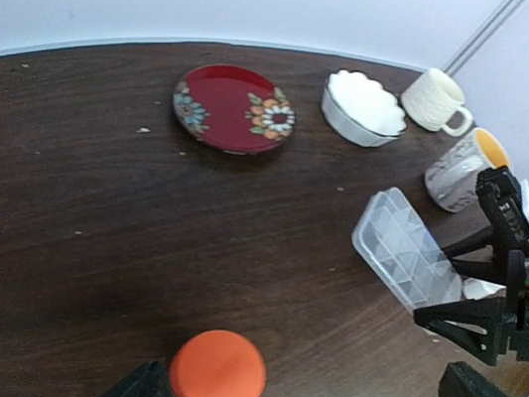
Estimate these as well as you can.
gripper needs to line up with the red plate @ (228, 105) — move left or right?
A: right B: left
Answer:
B: left
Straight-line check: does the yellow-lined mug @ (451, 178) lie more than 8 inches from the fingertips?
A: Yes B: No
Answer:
A: Yes
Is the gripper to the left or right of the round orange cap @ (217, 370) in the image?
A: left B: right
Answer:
B: right
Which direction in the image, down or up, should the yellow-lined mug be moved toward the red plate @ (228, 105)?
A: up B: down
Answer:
A: up
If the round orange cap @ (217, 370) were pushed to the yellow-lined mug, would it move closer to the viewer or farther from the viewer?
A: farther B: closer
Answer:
A: farther
